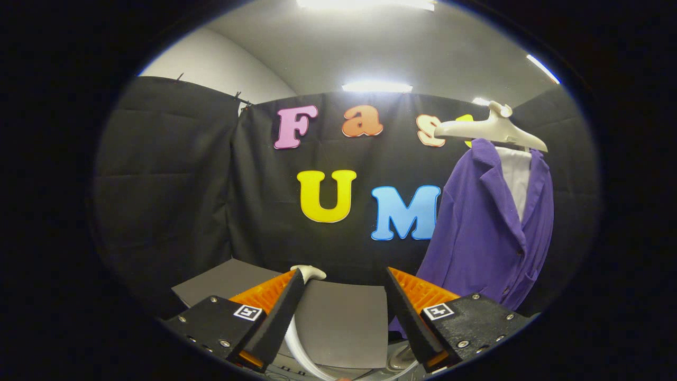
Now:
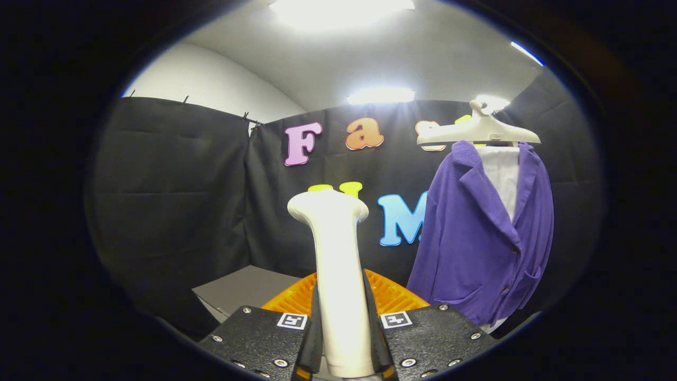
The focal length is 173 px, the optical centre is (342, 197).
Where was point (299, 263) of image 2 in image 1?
[283, 255]
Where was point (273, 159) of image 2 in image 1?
[261, 140]
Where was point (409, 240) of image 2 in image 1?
[402, 235]
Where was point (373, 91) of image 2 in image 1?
[370, 81]
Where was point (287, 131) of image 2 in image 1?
[280, 113]
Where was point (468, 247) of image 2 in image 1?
[480, 247]
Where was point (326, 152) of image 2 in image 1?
[319, 137]
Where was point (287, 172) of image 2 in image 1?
[276, 156]
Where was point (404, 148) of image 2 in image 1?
[403, 140]
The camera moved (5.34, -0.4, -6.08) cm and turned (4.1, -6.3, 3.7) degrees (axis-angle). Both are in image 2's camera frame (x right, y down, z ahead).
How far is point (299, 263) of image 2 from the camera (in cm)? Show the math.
Match in image 1: (283, 255)
Lens distortion: too large to triangulate
Estimated depth ≈ 93.8 cm
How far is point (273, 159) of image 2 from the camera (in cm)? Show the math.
Match in image 1: (261, 140)
Lens distortion: too large to triangulate
Estimated depth ≈ 103.9 cm
